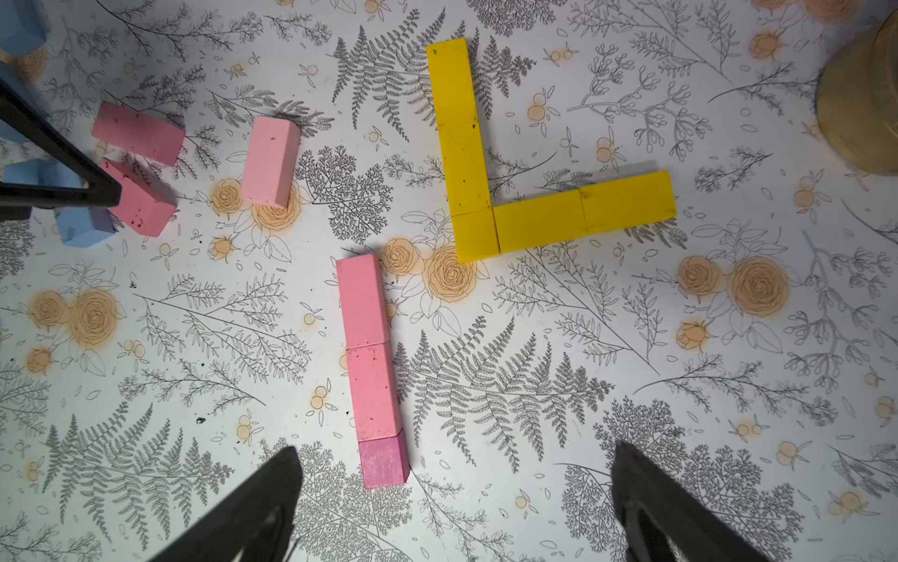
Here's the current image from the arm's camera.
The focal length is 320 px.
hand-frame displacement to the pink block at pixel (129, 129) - 25.7 cm to the left, 7.8 cm up, 20.6 cm forward
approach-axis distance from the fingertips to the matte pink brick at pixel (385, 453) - 8.2 cm
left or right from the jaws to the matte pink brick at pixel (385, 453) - left
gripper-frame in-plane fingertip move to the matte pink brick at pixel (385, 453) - 4.8 cm to the left, 10.7 cm down
